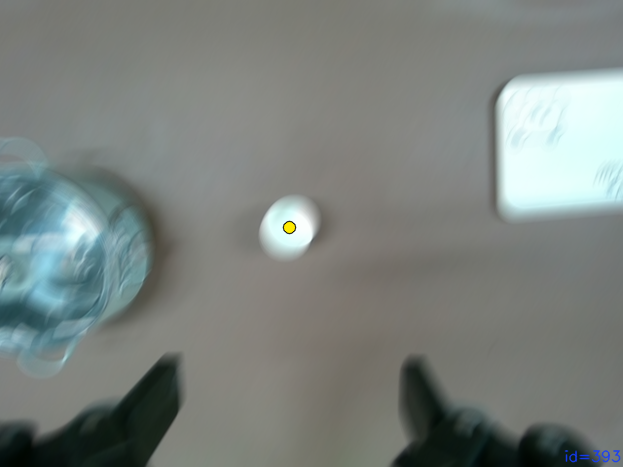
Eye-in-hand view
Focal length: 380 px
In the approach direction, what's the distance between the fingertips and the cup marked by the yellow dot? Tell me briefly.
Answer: Around 15.7 in to go.
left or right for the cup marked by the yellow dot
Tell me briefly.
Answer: Left.
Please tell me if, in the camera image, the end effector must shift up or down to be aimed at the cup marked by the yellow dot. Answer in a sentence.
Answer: I'd say up.
